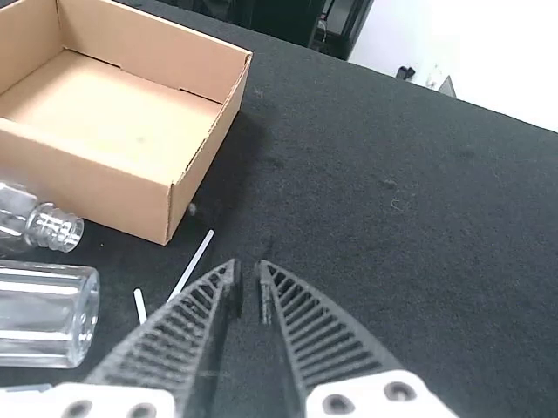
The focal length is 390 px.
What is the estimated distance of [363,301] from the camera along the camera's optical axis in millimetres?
228

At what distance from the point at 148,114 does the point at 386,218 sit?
0.603 ft

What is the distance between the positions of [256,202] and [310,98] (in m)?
0.130

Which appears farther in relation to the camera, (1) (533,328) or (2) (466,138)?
(2) (466,138)

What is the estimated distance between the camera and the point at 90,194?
0.198m

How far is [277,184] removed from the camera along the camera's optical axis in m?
0.269

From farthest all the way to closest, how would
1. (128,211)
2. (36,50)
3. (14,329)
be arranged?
(36,50), (128,211), (14,329)

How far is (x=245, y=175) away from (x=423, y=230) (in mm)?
128

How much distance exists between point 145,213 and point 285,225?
8.8cm

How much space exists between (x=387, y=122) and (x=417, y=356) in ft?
0.660

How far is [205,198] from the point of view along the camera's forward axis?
24.6 centimetres

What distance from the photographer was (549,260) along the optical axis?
0.284 metres

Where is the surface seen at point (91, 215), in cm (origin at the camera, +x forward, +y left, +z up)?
(21.2, 9.7, -0.5)

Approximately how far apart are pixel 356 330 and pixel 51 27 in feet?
1.013

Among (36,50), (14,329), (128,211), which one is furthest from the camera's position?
(36,50)

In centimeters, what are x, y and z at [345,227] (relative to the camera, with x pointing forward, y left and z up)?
(25.8, -4.7, -1.4)

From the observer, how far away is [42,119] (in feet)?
0.848

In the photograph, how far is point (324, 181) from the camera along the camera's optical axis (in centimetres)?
28.0

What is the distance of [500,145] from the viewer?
0.361m

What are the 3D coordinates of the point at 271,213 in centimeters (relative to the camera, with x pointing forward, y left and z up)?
(25.2, 0.1, -0.5)

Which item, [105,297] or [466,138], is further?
[466,138]

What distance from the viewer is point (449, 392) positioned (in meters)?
0.208

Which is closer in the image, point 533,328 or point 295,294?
point 295,294
